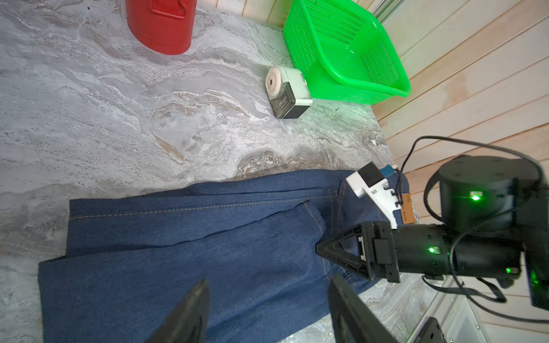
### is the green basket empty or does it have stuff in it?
The green basket looks empty.

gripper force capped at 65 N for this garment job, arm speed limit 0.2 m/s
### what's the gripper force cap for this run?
65 N

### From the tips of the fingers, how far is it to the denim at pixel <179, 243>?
Approx. 6.7 inches

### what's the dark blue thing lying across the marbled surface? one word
Pants

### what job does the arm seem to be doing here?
It seems to be handling or folding a pair of dark blue pants on the table.

